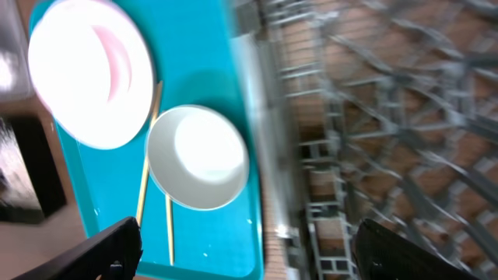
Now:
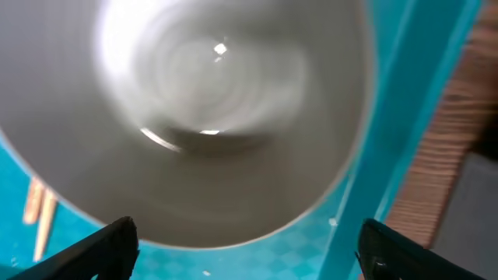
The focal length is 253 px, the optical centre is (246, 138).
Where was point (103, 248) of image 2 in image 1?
on the gripper
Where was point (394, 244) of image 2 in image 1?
on the gripper
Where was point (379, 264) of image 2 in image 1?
on the gripper
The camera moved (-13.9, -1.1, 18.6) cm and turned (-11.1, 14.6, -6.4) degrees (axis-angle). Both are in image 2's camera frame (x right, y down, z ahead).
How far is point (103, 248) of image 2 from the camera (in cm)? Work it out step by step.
Match in image 1: it moves with the camera, so can't triangulate
Depth ≈ 7.4 cm
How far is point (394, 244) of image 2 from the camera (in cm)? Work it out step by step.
Match in image 1: it moves with the camera, so can't triangulate
Depth ≈ 7.3 cm
